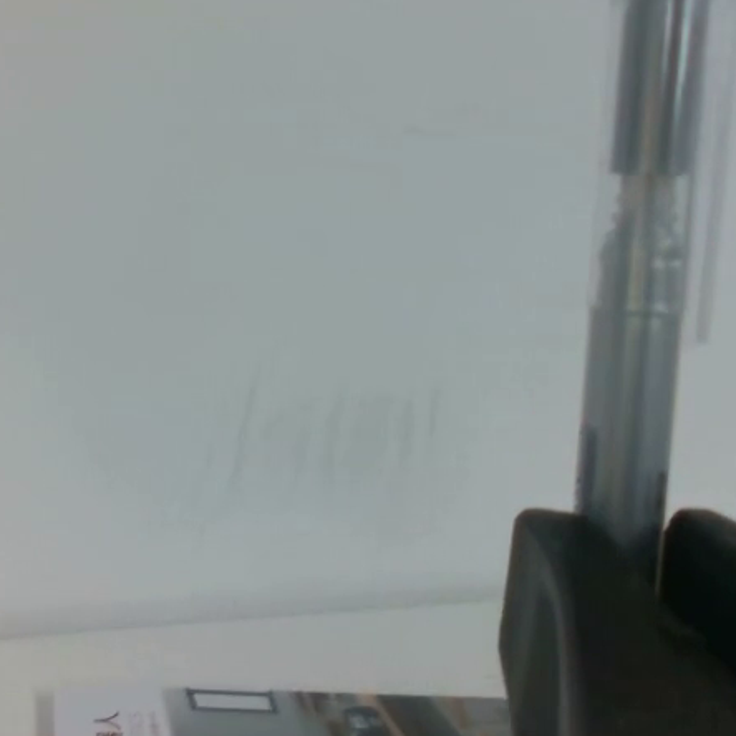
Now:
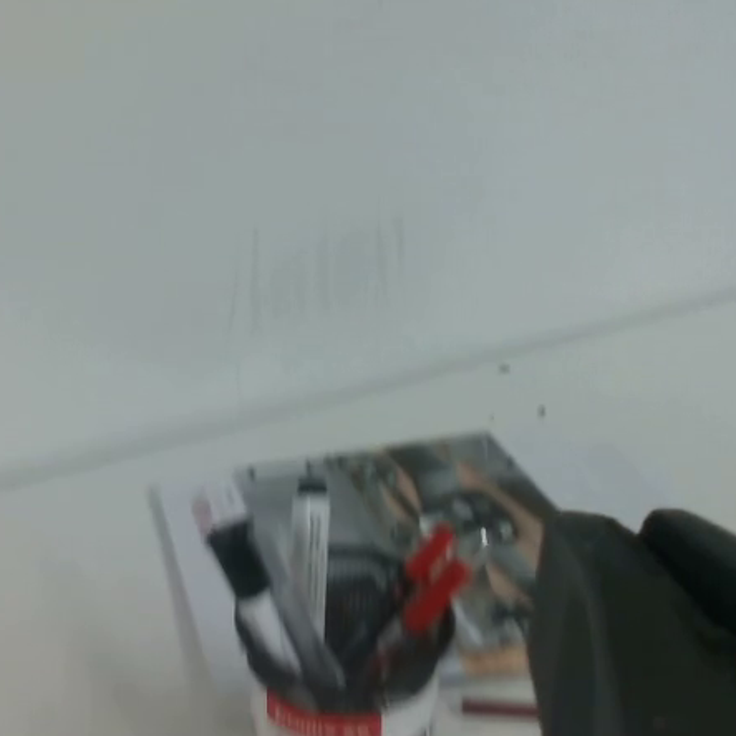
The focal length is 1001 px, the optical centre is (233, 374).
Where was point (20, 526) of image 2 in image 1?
out of view
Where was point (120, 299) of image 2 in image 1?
[61, 418]
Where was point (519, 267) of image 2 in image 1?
[571, 487]
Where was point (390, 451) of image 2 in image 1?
[384, 700]
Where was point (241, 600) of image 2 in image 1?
out of view
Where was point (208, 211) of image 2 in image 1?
[203, 325]
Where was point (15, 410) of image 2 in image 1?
out of view
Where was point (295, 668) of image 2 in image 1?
out of view
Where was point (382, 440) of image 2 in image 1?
[374, 682]
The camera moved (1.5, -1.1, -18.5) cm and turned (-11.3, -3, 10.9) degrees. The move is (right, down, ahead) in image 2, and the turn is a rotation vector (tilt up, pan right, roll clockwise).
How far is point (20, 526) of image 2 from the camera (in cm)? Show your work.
Match in image 1: out of view, so can't triangulate
Depth by eye ≈ 67.6 cm
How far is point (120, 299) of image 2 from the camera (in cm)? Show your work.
Match in image 1: (61, 418)
Lens distortion: small
Corrected for the turn = (61, 418) rotated by (11.3, 3, -10.9) degrees = (106, 248)
Disparity in y = 248 - 299 = -51 px
Pixels from centre = 248 - 374 = -126 px
Depth = (focal length * move down - pixels from centre * move ahead) / disparity = (1001 * (-1.1) - (-126) * (-18.5)) / (-51) = (-1101.1 - 2331) / (-51) = -3432.1 / (-51) = 67.3 cm
